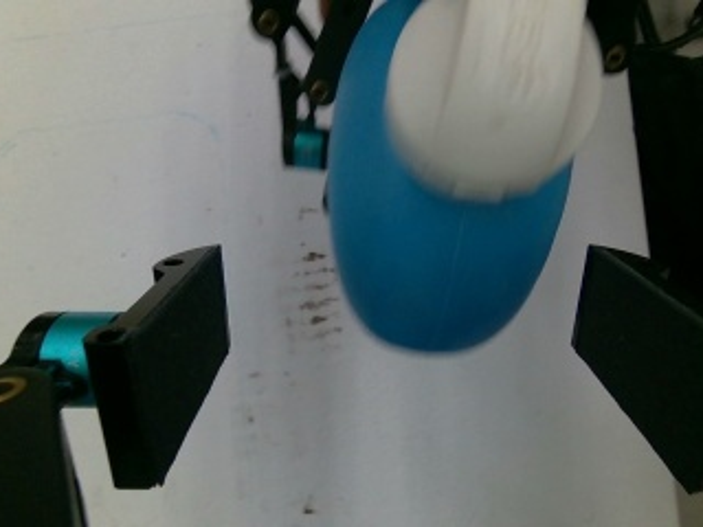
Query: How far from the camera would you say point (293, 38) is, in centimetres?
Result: 35.2 centimetres
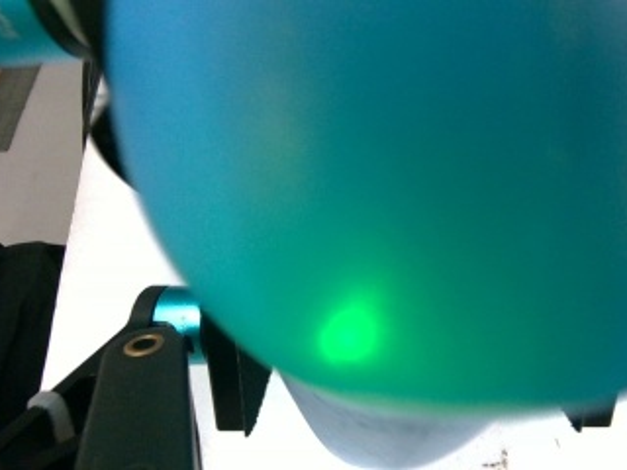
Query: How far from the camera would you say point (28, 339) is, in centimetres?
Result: 38.5 centimetres
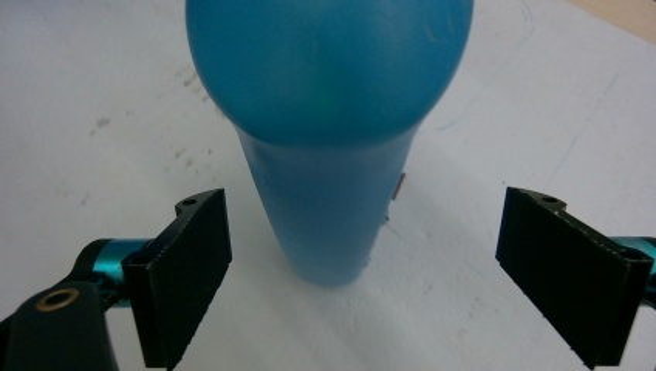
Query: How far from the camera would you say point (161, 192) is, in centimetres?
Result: 21.5 centimetres
